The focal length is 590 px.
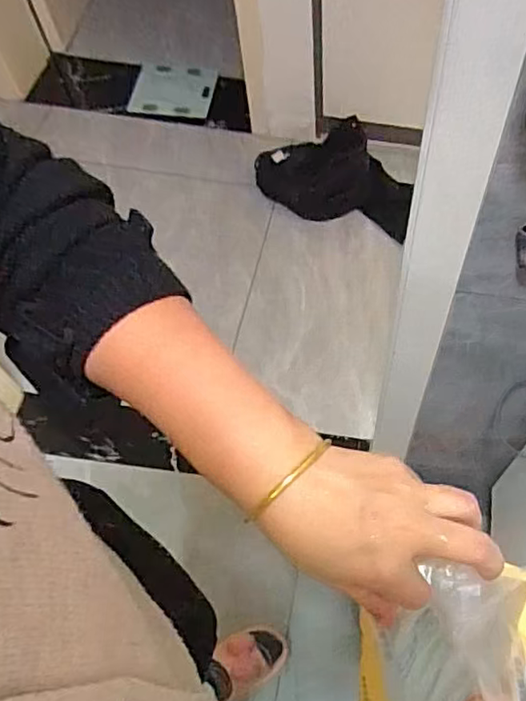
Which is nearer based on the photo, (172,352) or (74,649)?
(74,649)

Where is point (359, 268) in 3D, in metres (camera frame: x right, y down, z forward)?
(0.308, -0.239, 1.780)

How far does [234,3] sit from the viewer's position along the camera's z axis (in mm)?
2148

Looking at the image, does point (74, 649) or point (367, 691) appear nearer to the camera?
point (74, 649)

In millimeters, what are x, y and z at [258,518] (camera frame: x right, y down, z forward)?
(1, 89, 308)

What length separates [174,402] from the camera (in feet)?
1.038

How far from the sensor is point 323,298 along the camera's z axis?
1739 mm

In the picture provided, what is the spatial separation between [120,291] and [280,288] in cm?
136.4

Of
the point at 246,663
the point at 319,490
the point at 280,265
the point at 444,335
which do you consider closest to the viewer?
the point at 319,490

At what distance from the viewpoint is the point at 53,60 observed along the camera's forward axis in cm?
251.7

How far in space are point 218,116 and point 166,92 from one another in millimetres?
205

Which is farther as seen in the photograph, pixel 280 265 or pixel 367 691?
pixel 280 265

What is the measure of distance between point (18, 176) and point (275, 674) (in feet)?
3.703

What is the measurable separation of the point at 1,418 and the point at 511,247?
1.708 feet

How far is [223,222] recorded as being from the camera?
186.1 cm

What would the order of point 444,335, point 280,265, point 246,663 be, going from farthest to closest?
point 280,265
point 246,663
point 444,335

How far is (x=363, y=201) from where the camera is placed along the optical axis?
6.050 ft

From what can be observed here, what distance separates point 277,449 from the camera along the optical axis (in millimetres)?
307

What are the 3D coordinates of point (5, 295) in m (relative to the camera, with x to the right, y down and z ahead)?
(-0.125, -0.025, 0.336)

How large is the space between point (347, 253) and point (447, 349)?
3.574ft

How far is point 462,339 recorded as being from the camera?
750 millimetres

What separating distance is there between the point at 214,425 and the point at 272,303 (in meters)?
1.379

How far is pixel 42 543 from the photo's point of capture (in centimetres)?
20.2
